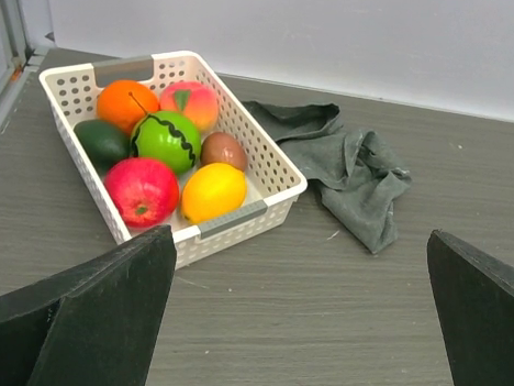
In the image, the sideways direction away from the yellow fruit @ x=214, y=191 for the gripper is right.
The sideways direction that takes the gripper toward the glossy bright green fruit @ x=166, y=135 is left.
